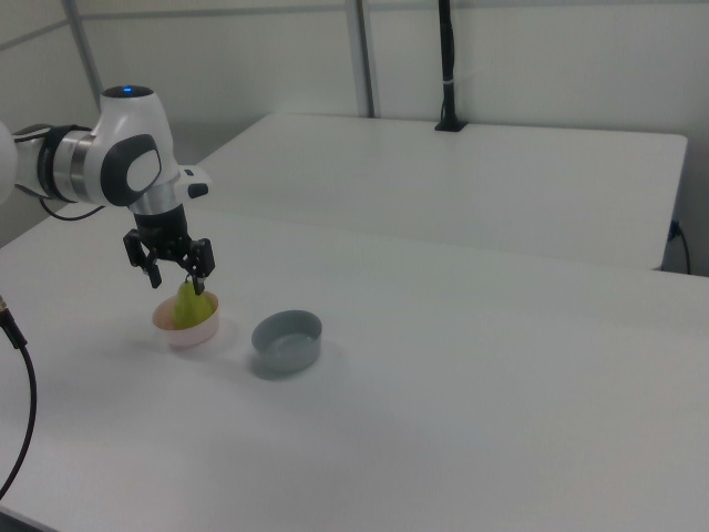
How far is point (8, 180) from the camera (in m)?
0.690
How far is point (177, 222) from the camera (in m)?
1.043
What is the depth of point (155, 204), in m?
0.997
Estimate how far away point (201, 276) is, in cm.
110.6
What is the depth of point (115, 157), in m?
0.868
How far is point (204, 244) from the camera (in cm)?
107.0
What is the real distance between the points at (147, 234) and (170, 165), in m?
0.119
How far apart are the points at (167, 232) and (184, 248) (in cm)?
4.6
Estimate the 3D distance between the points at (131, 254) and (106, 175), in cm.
26.7
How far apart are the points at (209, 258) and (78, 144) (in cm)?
28.9
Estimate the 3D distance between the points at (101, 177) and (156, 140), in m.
0.115
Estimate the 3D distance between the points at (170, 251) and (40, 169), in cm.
24.3
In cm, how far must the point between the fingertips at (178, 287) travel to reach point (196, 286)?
4.8
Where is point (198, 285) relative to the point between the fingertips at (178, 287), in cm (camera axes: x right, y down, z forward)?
4.0, -0.5, -2.6
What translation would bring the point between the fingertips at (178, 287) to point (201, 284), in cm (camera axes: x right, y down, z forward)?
4.4, -0.6, -2.9
